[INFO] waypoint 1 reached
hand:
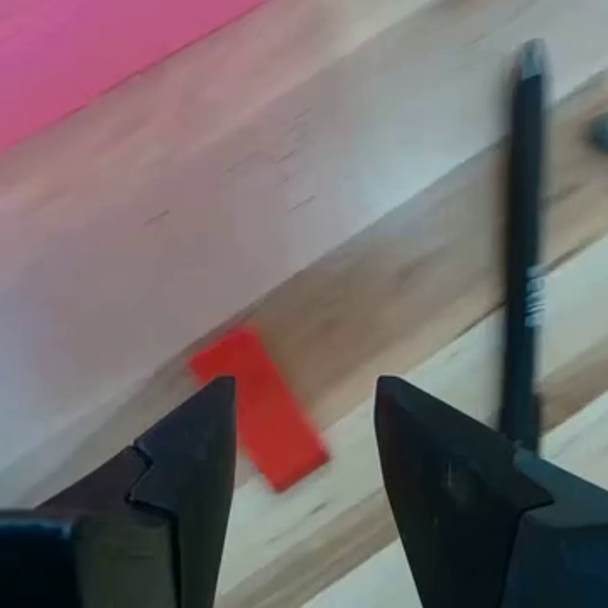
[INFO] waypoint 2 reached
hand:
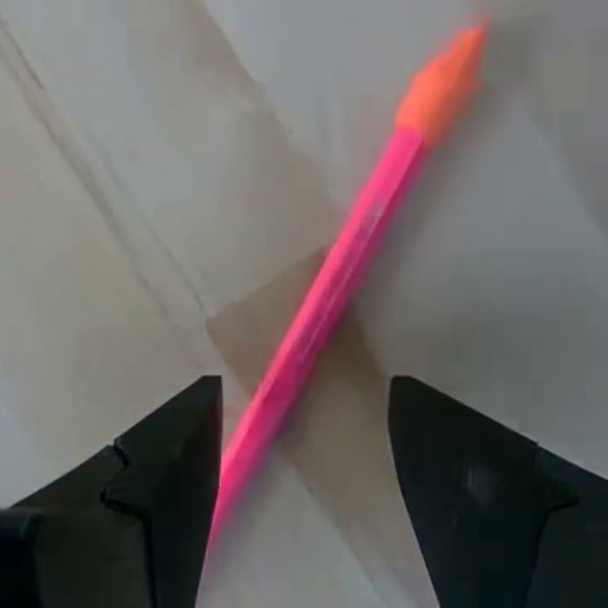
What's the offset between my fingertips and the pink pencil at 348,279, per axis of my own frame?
You'd move 0.3 inches right, 0.9 inches up and 0.6 inches forward.
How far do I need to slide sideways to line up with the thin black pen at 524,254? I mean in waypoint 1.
That's 2.6 inches right.
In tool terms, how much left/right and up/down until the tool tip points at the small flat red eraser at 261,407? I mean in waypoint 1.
The offset is 0.5 inches left and 1.1 inches down.
